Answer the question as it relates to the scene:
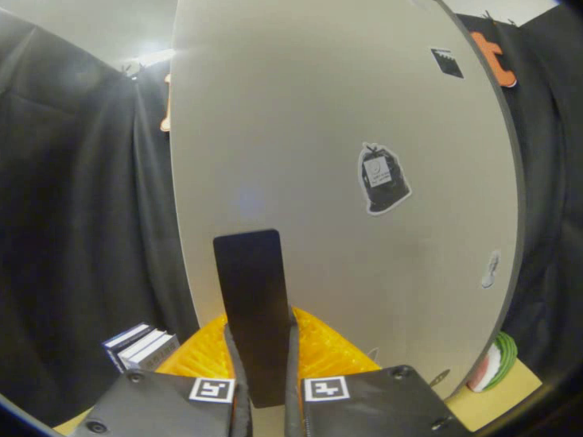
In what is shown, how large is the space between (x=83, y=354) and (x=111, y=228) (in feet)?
1.485

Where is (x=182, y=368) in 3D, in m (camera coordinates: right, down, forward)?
(-0.040, 0.067, 0.078)

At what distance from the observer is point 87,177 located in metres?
0.516

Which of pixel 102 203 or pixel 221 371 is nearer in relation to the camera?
pixel 221 371

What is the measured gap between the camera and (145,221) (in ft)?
2.200

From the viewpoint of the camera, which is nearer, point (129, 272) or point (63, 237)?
point (63, 237)

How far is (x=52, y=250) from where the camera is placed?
1.394 feet

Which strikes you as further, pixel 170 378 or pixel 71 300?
pixel 71 300

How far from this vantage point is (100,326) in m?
0.497

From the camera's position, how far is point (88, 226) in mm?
525

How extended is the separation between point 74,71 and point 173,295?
77.2cm

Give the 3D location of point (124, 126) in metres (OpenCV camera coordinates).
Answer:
(-0.505, -0.316, 0.628)

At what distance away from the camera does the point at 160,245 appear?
2.178 feet

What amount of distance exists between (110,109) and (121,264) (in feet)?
1.705

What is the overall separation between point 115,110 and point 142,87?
16.1 cm

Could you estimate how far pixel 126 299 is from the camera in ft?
1.941

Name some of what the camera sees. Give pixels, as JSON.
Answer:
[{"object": "flat black handle", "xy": [250, 281]}]

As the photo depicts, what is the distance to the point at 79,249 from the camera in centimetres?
49.4
